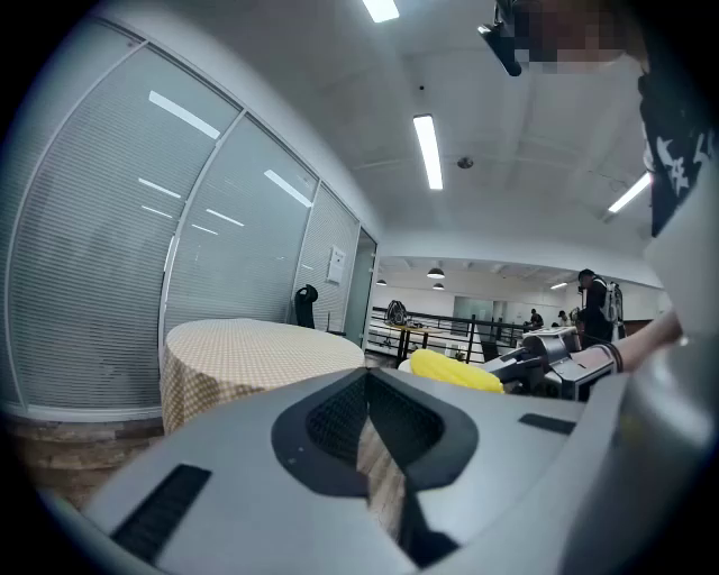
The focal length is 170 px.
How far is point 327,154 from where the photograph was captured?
182.0 centimetres

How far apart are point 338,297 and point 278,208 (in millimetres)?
1417

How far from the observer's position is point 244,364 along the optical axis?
469 millimetres

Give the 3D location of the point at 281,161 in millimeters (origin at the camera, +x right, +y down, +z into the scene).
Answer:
(-751, -1187, 1298)

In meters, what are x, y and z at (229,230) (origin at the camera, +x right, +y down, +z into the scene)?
(-0.962, -0.411, 1.029)

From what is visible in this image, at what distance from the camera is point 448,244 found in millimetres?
3010

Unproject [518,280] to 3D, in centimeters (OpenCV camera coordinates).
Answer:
(442.4, -18.1, 375.4)

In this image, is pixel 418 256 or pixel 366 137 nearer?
pixel 366 137

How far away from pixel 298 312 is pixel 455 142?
2.726m

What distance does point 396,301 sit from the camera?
107.50 inches

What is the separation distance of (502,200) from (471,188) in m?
0.685

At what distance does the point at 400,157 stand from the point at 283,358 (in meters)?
2.760

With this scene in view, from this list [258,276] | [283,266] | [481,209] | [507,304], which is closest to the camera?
[258,276]

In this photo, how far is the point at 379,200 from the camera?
3.278m

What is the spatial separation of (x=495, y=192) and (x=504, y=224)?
2.343ft

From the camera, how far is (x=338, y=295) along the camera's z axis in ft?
7.898

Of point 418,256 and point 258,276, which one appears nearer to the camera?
point 258,276

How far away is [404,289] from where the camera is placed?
5247 mm

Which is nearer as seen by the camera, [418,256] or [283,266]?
[283,266]

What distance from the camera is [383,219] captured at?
3629 mm

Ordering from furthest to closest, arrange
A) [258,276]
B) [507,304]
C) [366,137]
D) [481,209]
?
[507,304] > [481,209] > [366,137] > [258,276]

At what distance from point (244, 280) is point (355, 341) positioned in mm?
2483

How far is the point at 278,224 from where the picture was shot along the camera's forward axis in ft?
4.612
